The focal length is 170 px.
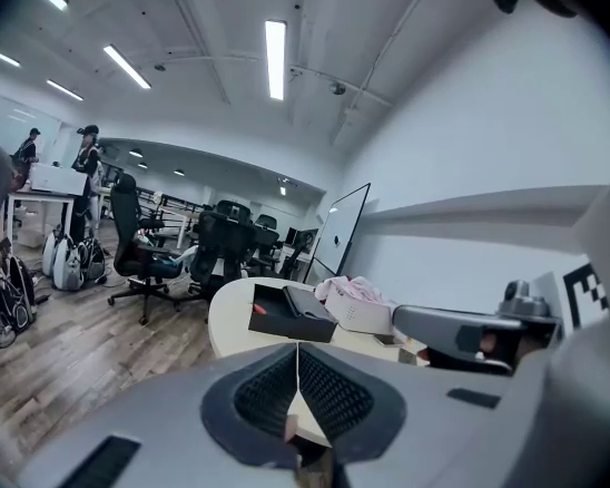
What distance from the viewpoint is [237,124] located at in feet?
9.806

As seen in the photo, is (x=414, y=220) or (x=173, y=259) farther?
(x=173, y=259)

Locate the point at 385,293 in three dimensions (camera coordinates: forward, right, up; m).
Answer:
(1.164, 0.607, -0.362)

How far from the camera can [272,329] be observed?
16.89 inches

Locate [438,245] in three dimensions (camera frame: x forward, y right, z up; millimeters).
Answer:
(847, 773, 2)

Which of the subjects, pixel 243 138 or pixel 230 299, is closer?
pixel 230 299

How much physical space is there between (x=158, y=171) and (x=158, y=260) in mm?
4914

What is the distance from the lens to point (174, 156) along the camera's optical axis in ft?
13.280

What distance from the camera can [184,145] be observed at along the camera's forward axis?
287.3cm

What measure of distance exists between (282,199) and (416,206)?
172.00 inches

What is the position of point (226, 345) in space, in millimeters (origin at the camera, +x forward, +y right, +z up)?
(320, -178, -233)

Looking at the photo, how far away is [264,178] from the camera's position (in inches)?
188.69

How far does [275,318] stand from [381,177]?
1642mm

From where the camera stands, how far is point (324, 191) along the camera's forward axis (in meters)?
3.280

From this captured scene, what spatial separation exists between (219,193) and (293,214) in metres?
2.331

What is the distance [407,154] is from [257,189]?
4395 millimetres

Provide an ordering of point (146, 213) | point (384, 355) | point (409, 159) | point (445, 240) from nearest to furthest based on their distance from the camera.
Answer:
1. point (384, 355)
2. point (445, 240)
3. point (409, 159)
4. point (146, 213)

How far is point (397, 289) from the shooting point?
106.1 cm

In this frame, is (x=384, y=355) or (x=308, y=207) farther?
(x=308, y=207)

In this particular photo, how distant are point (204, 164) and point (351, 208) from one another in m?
4.875

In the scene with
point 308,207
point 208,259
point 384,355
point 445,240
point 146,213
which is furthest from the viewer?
point 308,207

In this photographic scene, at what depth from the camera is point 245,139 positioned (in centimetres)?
303.4

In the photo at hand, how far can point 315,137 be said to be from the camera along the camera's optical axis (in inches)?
125.56
